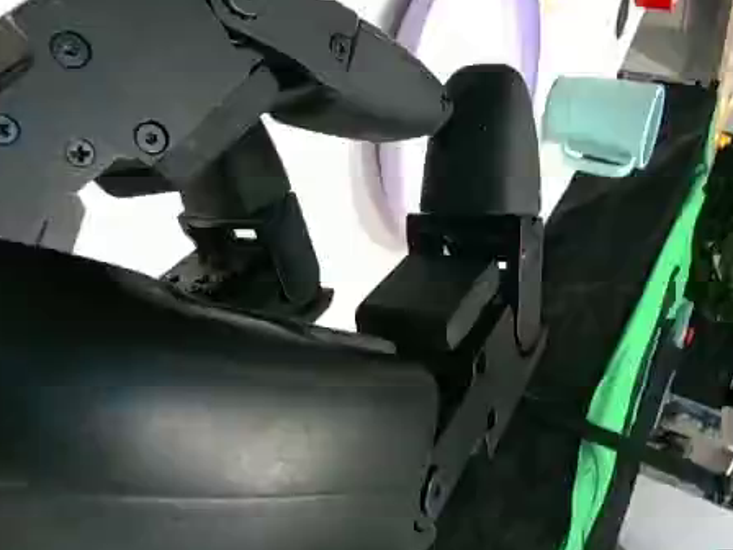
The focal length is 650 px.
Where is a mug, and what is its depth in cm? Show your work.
Position in the image: (602, 123)
Edge pixels: (596, 176), (606, 80)
Size in pixels = √((606 − 596)² + (176 − 80)²) = 97 px
True size ≈ 8.9 cm
Depth = focal length × true size ÷ size in pixels = 650 × 8.9 ÷ 97 = 59.6 cm
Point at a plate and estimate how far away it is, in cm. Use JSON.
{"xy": [480, 9], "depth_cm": 39.9}
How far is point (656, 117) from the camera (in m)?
0.604
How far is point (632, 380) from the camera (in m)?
1.016
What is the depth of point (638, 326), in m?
0.990
